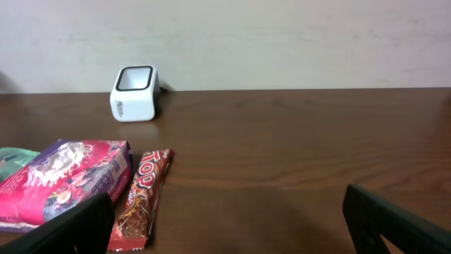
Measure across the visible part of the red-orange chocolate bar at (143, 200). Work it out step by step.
Physical span ≈ 3.8 cm
Opposite edges: (128, 196), (157, 205)
Span in the image = √((157 − 128)² + (205 − 196)²) = 30 px
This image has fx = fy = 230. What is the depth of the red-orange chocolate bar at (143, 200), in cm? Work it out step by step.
Distance from the camera = focal length × physical span / span in the image = 230 × 3.8 / 30 = 29.1 cm
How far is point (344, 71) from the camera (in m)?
0.575
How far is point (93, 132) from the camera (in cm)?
45.9
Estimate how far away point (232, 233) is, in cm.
26.0
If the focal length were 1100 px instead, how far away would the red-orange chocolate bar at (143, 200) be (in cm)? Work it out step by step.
Distance from the camera = focal length × physical span / span in the image = 1100 × 3.8 / 30 = 139.3 cm
